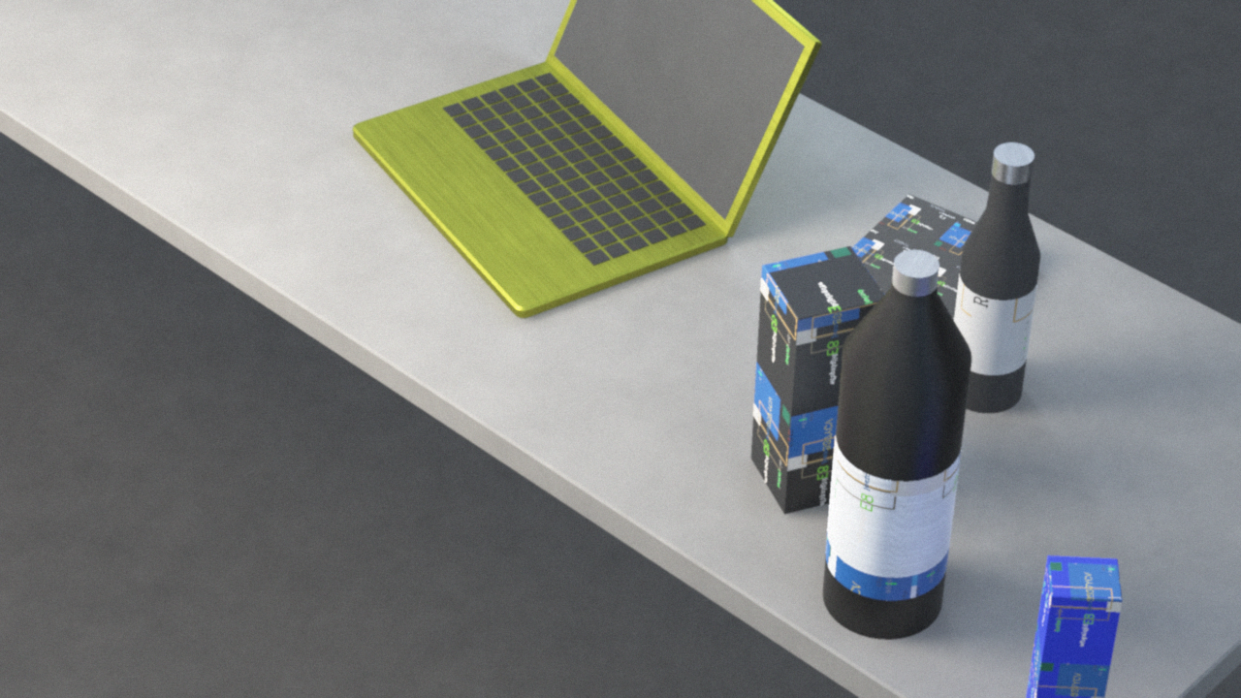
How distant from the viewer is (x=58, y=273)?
11.186 ft

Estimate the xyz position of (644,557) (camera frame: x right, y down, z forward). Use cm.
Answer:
(2.6, 22.5, 304.7)

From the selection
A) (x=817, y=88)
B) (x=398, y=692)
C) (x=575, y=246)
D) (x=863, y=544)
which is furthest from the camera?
(x=817, y=88)

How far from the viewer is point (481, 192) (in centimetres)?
242.8

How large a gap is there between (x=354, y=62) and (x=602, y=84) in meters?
0.244

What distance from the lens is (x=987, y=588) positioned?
2082 millimetres

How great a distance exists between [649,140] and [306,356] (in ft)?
3.076

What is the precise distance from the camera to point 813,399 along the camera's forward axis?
81.65 inches

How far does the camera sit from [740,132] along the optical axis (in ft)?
7.798

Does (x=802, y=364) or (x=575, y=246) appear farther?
(x=575, y=246)

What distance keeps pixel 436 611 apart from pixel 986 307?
991 mm

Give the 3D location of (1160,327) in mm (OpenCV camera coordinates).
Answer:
(443, -18, 2319)

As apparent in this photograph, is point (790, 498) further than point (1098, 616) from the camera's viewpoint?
Yes

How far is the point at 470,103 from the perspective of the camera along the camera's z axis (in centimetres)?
252.8

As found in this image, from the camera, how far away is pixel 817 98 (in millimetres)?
3715

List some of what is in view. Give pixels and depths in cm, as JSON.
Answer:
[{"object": "box", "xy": [804, 369], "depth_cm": 205.1}, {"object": "bottle", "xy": [1000, 285], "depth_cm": 215.0}]

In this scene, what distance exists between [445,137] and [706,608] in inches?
28.47

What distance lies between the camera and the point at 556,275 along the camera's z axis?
2.341 meters
